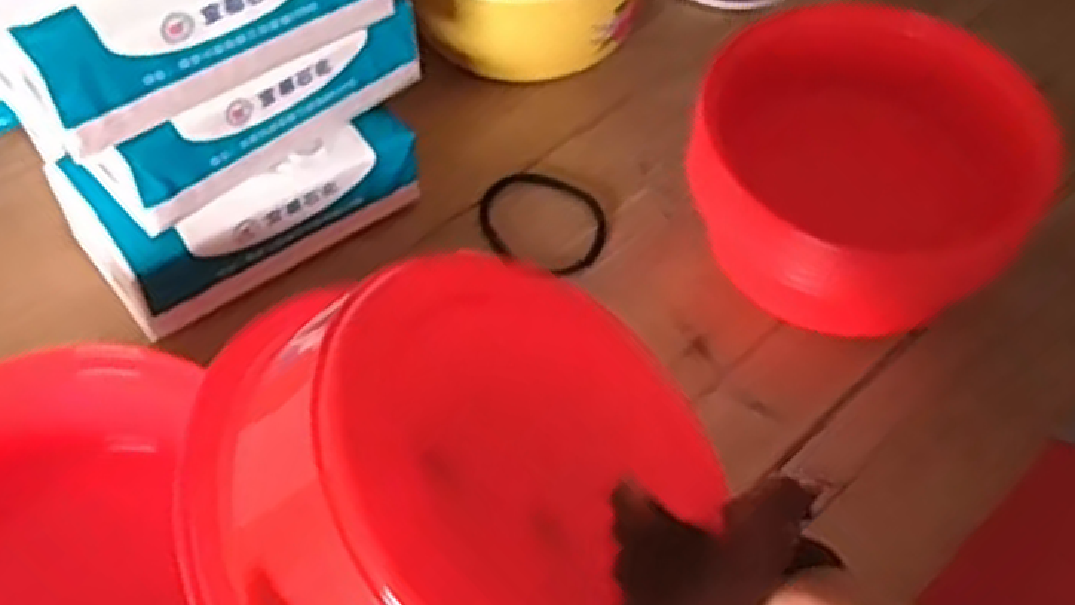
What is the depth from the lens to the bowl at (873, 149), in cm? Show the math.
Edges: (685, 168), (1064, 168)
Physical size across the view: about 19.1 cm
Size in pixels = 1064 - 685 = 379 px
Focal length: about 1170 px
Distance from the camera = focal length * physical size / size in pixels = 1170 * 19.1 / 379 = 59.0 cm
